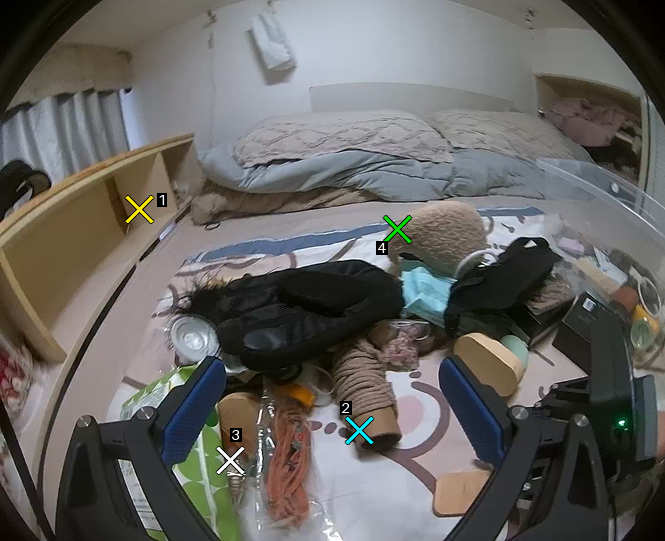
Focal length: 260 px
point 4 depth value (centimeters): 32
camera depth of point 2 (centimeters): 19
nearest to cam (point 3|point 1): point 3
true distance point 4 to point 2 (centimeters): 25
